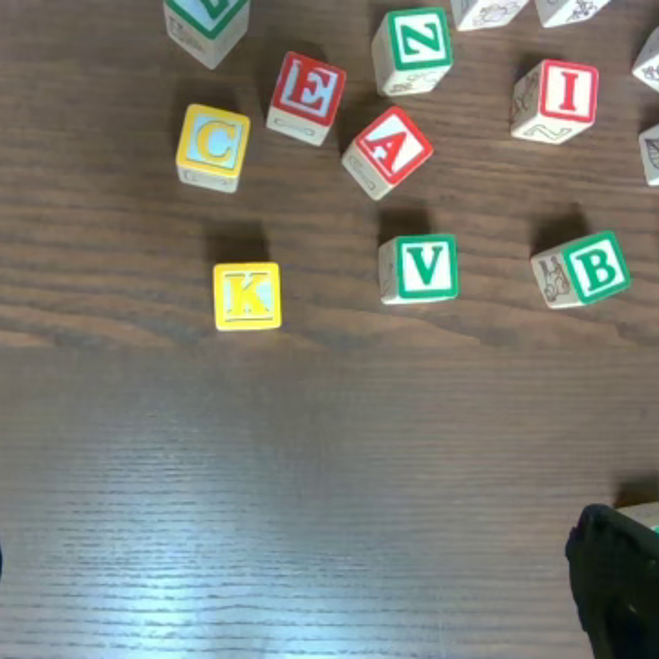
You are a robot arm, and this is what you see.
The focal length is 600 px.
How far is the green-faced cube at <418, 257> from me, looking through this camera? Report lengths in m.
~0.283 meters

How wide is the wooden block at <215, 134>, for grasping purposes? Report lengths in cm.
~3.0 centimeters

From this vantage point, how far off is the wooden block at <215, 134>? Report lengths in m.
~0.274 meters

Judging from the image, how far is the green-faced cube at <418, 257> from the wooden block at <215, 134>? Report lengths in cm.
~11.1 centimeters

